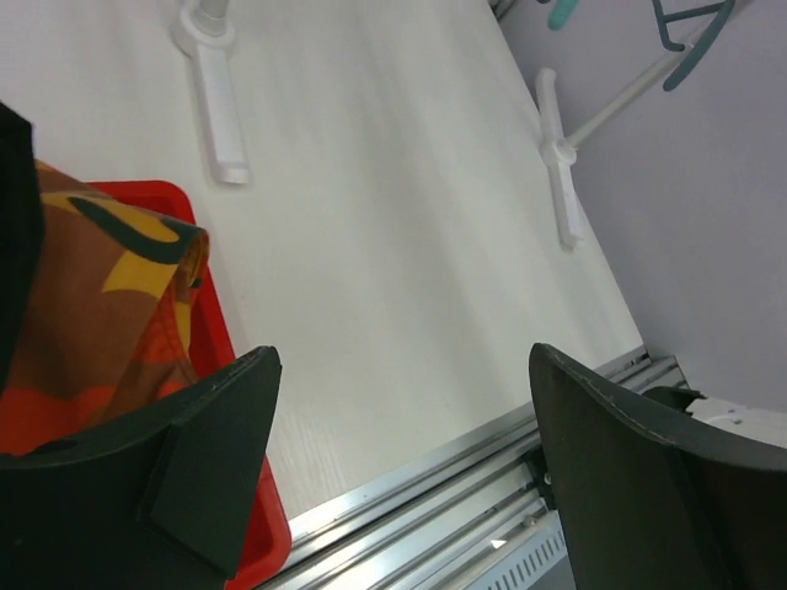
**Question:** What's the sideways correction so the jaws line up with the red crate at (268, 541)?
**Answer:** 8.8 centimeters to the left, more or less.

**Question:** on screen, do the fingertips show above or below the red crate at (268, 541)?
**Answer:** The fingertips appear above the red crate at (268, 541) in the picture.

